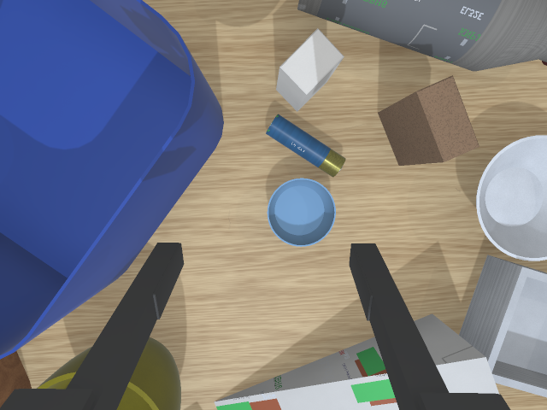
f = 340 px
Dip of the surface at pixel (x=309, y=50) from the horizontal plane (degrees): 0
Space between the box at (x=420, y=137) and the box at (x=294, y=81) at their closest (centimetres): 5
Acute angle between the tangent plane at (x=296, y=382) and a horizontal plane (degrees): 90
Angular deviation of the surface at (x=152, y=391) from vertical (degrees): 0
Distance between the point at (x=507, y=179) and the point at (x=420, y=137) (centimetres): 11
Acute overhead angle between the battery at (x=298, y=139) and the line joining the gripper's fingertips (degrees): 33
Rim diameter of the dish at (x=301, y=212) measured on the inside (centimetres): 5
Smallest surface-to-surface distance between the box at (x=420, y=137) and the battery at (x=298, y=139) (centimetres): 4
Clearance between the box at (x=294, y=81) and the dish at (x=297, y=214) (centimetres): 5
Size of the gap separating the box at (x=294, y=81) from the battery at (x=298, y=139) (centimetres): 1
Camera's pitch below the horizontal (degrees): 85
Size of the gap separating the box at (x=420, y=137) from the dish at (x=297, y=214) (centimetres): 6
